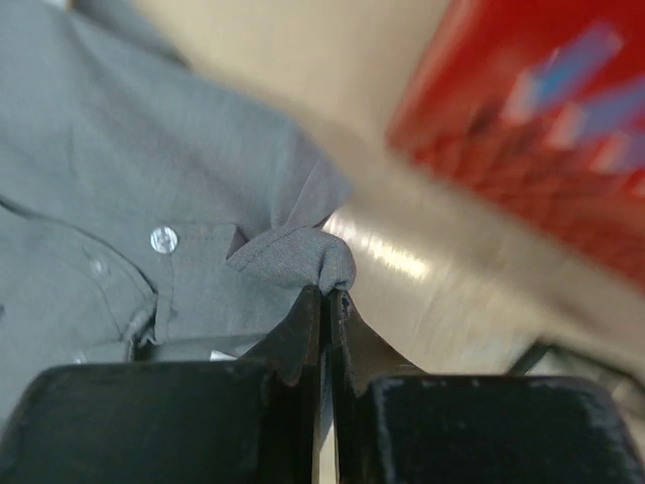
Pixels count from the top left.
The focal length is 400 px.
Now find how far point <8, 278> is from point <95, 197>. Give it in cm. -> About 6.4cm
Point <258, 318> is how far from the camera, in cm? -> About 16.9cm
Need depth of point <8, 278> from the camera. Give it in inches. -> About 7.6in
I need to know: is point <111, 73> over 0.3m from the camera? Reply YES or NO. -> NO
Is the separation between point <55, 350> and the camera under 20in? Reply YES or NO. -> YES
